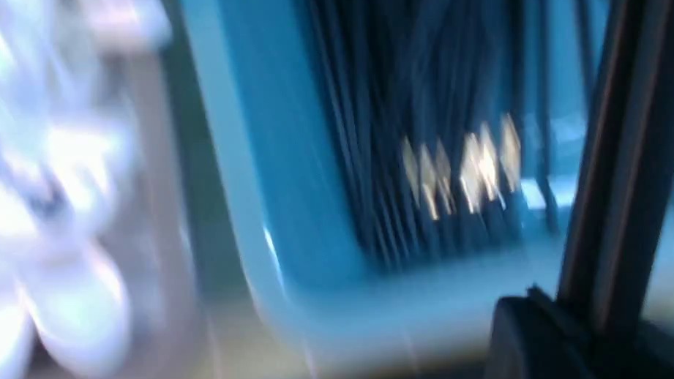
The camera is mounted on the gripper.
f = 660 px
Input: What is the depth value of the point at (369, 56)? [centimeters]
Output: 30.4
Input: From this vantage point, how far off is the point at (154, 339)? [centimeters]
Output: 24.9
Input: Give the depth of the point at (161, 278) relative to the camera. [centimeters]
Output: 25.0
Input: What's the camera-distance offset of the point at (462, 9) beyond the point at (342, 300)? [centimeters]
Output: 7.1
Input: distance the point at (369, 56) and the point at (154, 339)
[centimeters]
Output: 15.4
